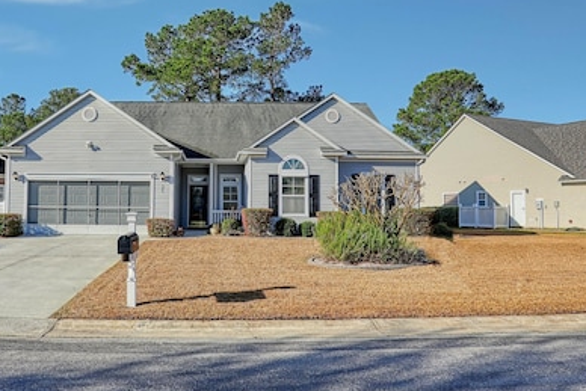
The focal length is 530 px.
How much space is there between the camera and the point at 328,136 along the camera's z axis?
2265 centimetres

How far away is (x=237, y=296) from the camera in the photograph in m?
8.96

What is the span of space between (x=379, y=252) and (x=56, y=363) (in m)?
8.69

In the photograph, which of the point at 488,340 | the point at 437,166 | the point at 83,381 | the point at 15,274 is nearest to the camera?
the point at 83,381

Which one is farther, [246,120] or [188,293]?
[246,120]

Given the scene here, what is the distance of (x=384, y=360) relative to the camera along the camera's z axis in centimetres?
611

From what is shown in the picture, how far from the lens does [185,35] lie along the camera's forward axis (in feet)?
130

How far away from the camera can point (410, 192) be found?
14430mm

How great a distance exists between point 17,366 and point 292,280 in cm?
606

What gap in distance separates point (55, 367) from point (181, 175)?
60.1ft

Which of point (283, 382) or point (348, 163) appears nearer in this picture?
point (283, 382)

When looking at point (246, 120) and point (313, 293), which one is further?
point (246, 120)

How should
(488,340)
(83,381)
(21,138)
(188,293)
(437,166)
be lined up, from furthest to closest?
(437,166) → (21,138) → (188,293) → (488,340) → (83,381)

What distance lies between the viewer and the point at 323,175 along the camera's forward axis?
70.3 feet

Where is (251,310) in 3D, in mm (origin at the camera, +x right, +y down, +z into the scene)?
(-646, 1727, 8048)

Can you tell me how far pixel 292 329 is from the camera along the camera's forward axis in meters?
7.34

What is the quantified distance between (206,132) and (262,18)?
65.6 ft

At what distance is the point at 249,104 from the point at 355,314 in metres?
20.0

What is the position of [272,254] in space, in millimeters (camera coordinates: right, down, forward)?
(-591, 1589, 14512)

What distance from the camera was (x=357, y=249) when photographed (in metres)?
12.7

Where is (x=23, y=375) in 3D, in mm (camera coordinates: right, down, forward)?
(-2697, 1806, 5044)

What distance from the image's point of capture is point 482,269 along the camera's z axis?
12.7m

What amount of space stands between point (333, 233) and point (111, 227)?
11088mm
